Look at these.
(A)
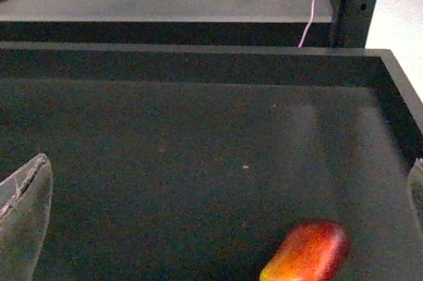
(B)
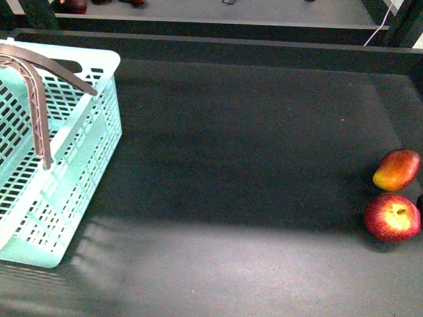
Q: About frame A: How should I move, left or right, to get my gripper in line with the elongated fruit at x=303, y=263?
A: right
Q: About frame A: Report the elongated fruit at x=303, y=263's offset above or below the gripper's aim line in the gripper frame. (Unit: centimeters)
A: down by 33.1
